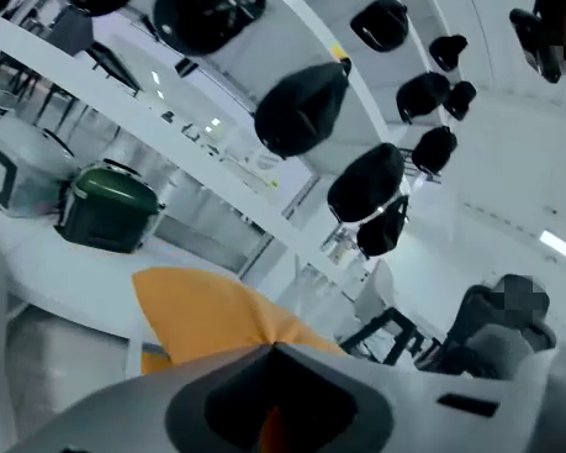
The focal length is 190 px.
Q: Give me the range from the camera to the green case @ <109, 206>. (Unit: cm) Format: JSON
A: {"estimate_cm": 44.4}
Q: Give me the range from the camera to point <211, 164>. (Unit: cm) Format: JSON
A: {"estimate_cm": 32.6}
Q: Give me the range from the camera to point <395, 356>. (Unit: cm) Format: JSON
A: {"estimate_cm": 43.9}
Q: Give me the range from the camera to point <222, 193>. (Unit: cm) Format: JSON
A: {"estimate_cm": 35.0}
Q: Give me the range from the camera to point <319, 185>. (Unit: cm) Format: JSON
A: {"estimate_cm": 116.3}
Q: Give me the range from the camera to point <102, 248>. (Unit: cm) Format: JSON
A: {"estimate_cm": 47.7}
